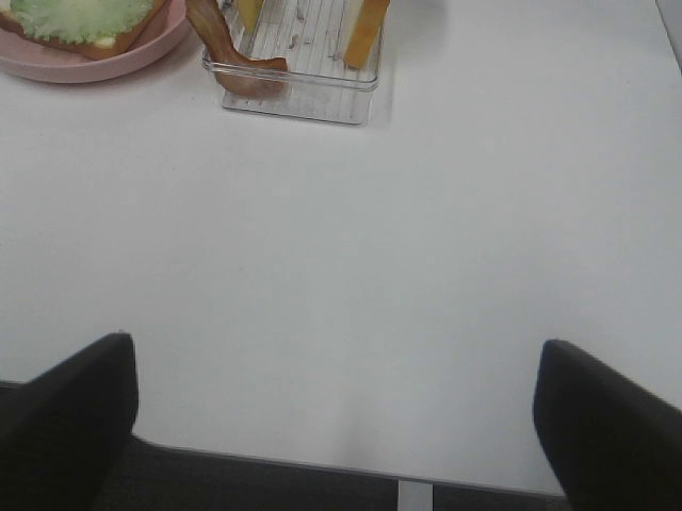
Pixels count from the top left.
Query: Please estimate how far the spot at 606,391 lies from the white table @ 426,213.
Result: 0.300 m.
Query: Depth check: which is nearer the camera, the spot at 606,391 or the spot at 458,490?
Result: The spot at 606,391.
Query: At what distance from the camera does the white table @ 426,213 appear?
Result: 0.392 m.
Query: Calculate the distance from the spot at 458,490 to the spot at 555,323.
Result: 0.125 m.
Query: From where this photo was taken, how far away is the spot at 313,111?
Result: 0.424 m.
Query: Which of the spot at 521,412 and the spot at 591,52 is the camera farther from?
Result: The spot at 591,52.
Query: Please report the distance between the lens and the spot at 198,411.
Result: 0.310 m.
Query: So how far away from us is the spot at 555,323 in this picture?
Result: 0.353 m.
